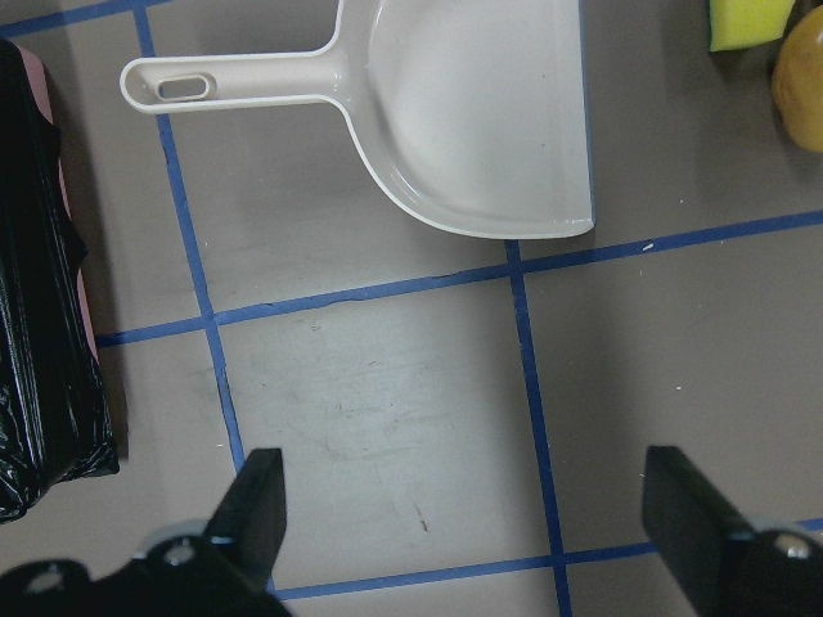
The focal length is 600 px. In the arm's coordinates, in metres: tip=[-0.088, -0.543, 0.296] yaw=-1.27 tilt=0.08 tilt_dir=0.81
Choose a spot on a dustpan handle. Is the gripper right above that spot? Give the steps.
Dustpan handle: at (255, 80)
Going straight down, the gripper lands at: (461, 303)
Gap right in the image ≈ -0.122 m
Gap up in the image ≈ 0.148 m
Image right, in the arm's axes = (cos(yaw), sin(yaw)) = (cos(-1.27), sin(-1.27)) = (0.296, -0.955)
Image up, in the arm's axes = (-sin(yaw), cos(yaw)) = (0.955, 0.296)
Move = gap right × image right + gap up × image up = -0.122 × (0.296, -0.955) + 0.148 × (0.955, 0.296) = (0.105, 0.160) m
Target = tip + move = (-0.088, -0.543) + (0.105, 0.160) = (0.017, -0.383) m
Length of the move = √(0.105² + 0.160²) = 0.191 m
Lined up (within 0.02 m)? 0.191 ≥ 0.02, so no
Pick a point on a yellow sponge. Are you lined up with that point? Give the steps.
Yellow sponge: at (741, 22)
Going straight down, the gripper lands at: (461, 303)
Gap right in the image ≈ 0.186 m
Gap up in the image ≈ 0.188 m
Image right, in the arm's axes = (cos(yaw), sin(yaw)) = (cos(-1.27), sin(-1.27)) = (0.296, -0.955)
Image up, in the arm's axes = (-sin(yaw), cos(yaw)) = (0.955, 0.296)
Move = gap right × image right + gap up × image up = 0.186 × (0.296, -0.955) + 0.188 × (0.955, 0.296) = (0.235, -0.122) m
Target = tip + move = (-0.088, -0.543) + (0.235, -0.122) = (0.147, -0.665) m
Length of the move = √(0.235² + (-0.122)²) = 0.265 m
Lined up (within 0.02 m)? 0.265 ≥ 0.02, so no
